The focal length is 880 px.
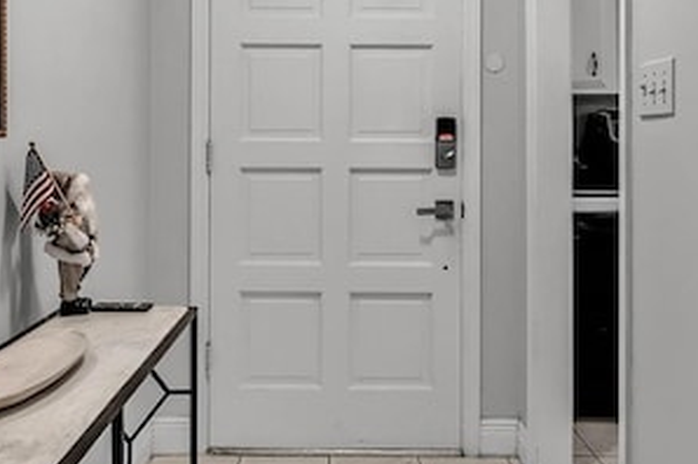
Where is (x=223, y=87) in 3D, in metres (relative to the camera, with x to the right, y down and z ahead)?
(-0.47, -0.54, 3.24)

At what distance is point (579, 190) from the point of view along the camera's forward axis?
3750mm

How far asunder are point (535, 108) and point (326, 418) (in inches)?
54.4

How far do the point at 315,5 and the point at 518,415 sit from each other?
1.70 metres

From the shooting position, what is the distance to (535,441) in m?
3.15

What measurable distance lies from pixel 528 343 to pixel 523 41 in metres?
1.09

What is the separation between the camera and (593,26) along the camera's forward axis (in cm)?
385

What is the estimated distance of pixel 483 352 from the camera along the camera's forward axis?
3355 millimetres

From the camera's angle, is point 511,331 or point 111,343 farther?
point 511,331

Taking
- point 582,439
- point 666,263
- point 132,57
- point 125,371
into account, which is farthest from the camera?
point 582,439

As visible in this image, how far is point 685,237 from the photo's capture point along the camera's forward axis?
5.72 feet

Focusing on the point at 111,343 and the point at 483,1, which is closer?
the point at 111,343

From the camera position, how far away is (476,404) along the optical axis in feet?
11.0

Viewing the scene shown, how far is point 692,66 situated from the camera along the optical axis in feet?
5.50

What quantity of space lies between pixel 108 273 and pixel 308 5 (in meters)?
1.25

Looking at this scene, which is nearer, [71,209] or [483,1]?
[71,209]

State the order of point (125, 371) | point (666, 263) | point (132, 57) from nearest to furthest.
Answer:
point (125, 371), point (666, 263), point (132, 57)

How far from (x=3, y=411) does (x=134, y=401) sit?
5.97 feet

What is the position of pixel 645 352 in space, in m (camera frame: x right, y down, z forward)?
(0.65, 0.26, 1.99)

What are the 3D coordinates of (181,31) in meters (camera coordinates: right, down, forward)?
(-0.62, -0.74, 3.21)

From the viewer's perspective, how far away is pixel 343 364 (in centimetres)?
338

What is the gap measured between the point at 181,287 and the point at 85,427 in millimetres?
2073

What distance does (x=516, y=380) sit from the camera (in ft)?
11.0
